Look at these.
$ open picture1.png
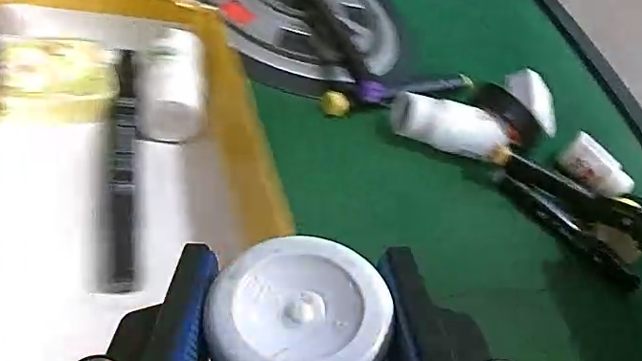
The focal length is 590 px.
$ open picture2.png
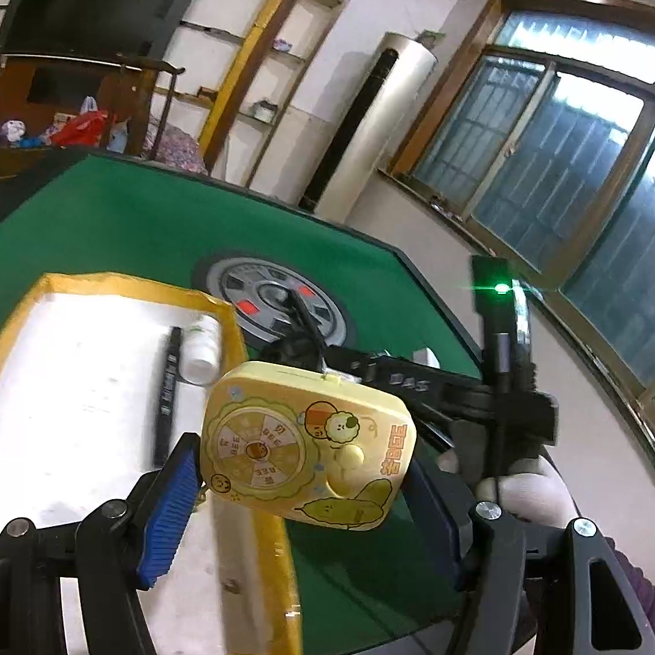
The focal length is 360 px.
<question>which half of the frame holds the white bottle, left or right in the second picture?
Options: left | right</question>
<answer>left</answer>
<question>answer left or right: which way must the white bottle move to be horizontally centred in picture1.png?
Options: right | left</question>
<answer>right</answer>
